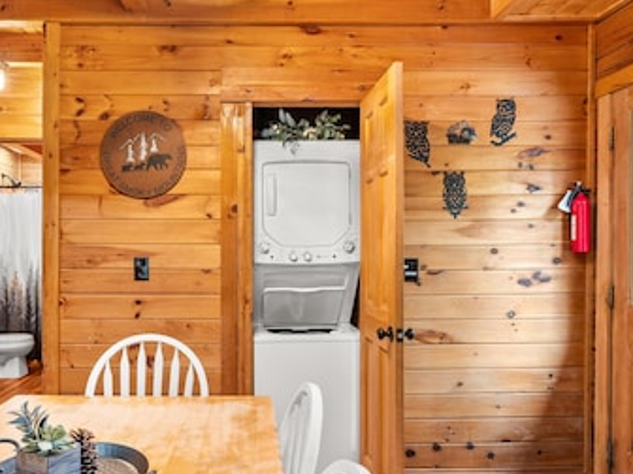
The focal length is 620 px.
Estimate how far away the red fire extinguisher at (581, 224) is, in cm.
317.4
